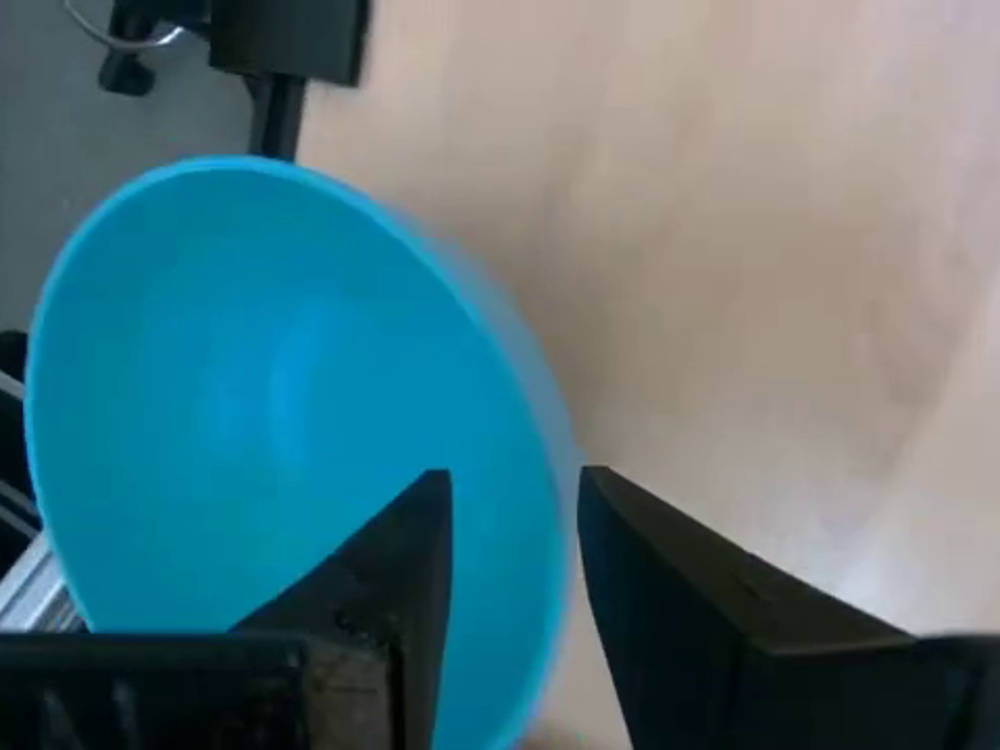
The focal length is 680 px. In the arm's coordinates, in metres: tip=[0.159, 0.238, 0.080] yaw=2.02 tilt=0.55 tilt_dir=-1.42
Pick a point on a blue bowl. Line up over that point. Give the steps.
Blue bowl: pixel (284, 361)
Going straight down, the gripper lands at: (647, 395)
Gap right in the image: about -0.102 m
Gap up in the image: about 0.005 m
Image right, in the arm's axes = (cos(yaw), sin(yaw)) = (cos(2.02), sin(2.02)) = (-0.434, 0.901)
Image up, in the arm's axes = (-sin(yaw), cos(yaw)) = (-0.901, -0.434)
Move = gap right * image right + gap up * image up = -0.102 * (-0.434, 0.901) + 0.005 * (-0.901, -0.434) = (0.040, -0.094) m
Goal = tip + move = (0.159, 0.238) + (0.040, -0.094) = (0.199, 0.144) m
Length of the move = sqrt(0.040^2 + (-0.094)^2) = 0.102 m
Lined up already (within 0.02 m)? 0.102 >= 0.02, so no
